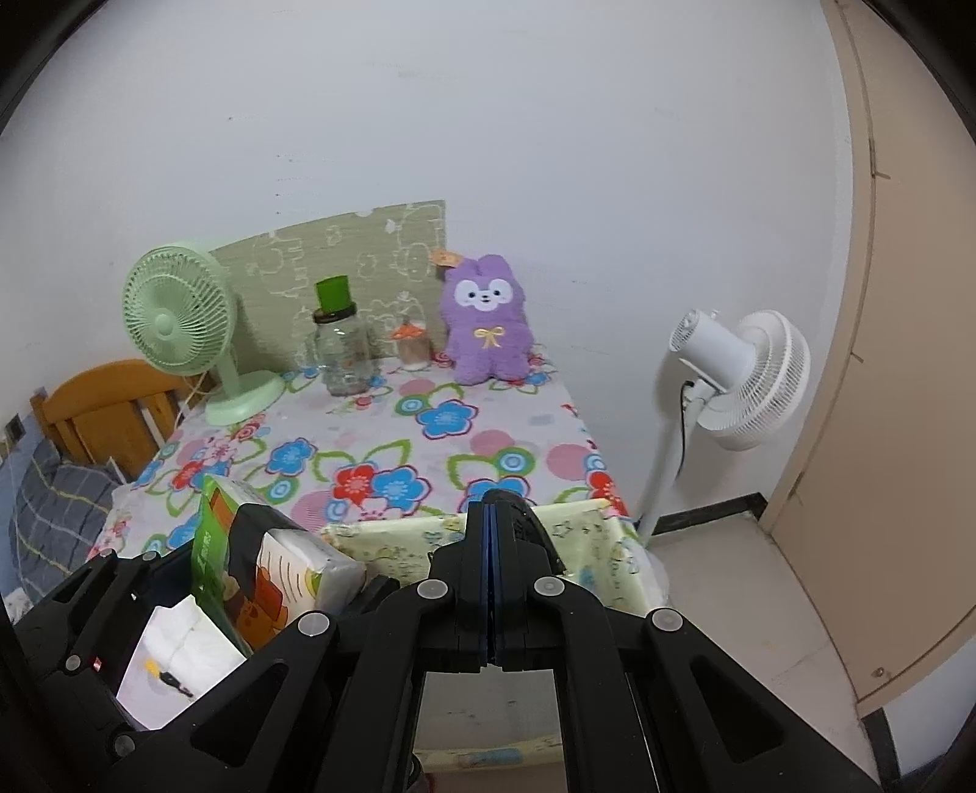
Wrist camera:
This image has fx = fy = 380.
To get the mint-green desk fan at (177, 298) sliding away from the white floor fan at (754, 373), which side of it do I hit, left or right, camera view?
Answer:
right
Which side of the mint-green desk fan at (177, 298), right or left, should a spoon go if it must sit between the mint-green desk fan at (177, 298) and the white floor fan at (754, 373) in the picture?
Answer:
right
